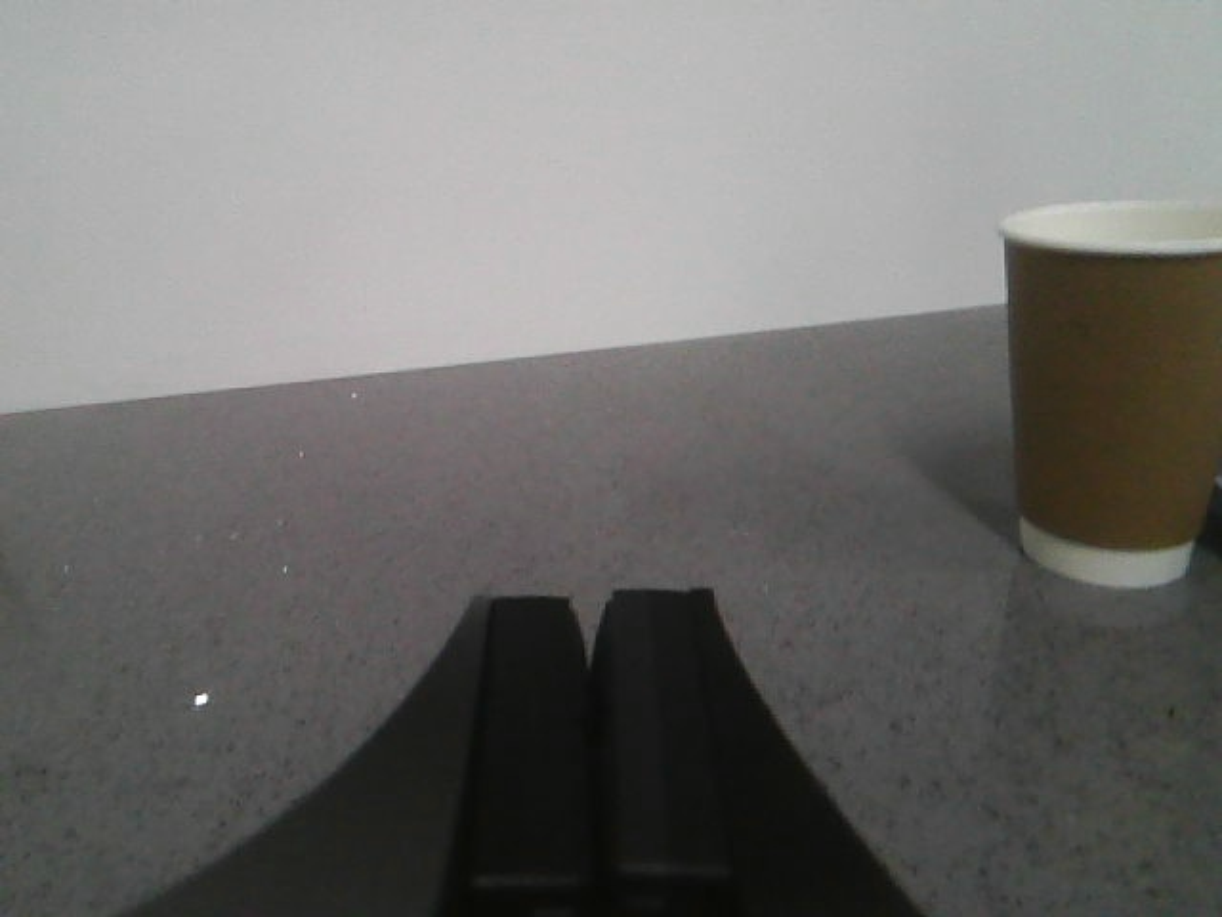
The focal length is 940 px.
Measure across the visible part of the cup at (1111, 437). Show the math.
Real size ≈ 14.7 cm
Endpoints: (1111, 203), (1111, 585)
Apparent size = 585 − 203 = 382 px
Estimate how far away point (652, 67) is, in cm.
65.5
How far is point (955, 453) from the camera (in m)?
0.47
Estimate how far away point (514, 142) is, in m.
0.66
